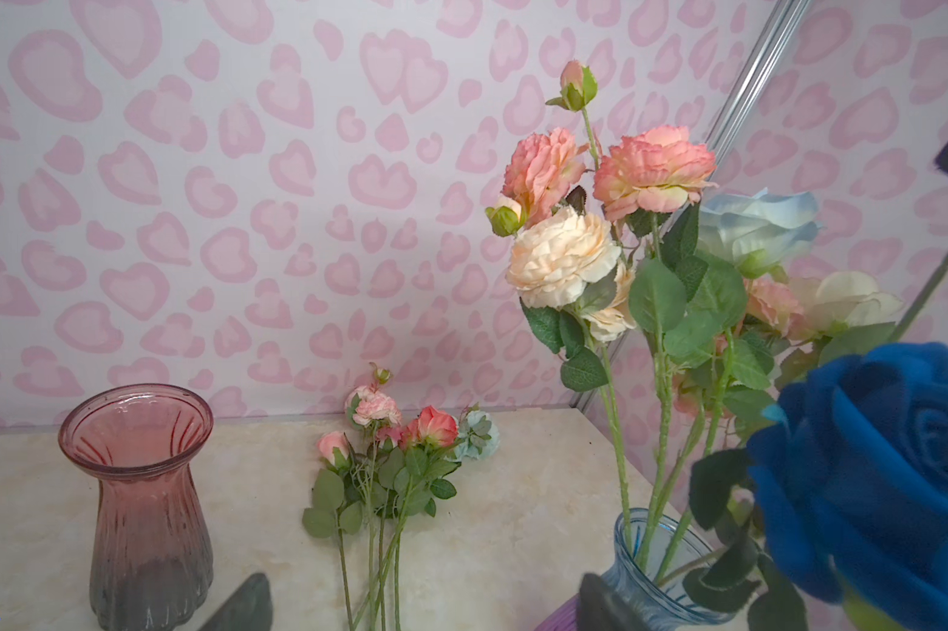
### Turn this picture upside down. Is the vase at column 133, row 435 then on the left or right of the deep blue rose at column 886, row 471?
right

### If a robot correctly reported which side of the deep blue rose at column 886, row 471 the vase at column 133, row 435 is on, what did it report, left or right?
left

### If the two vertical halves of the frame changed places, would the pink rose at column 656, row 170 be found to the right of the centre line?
no

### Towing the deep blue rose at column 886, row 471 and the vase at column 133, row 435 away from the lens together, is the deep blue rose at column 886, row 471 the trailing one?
yes

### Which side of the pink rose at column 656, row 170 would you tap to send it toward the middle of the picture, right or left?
right

